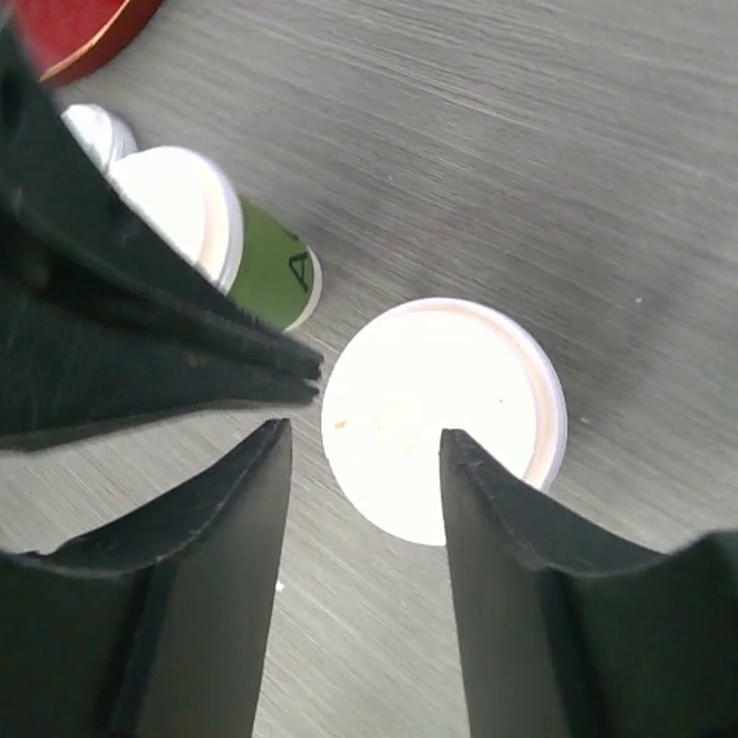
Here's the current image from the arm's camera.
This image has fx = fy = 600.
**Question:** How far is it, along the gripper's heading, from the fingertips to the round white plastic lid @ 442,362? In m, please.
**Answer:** 0.053 m.

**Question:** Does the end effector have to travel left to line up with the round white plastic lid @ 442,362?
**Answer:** no

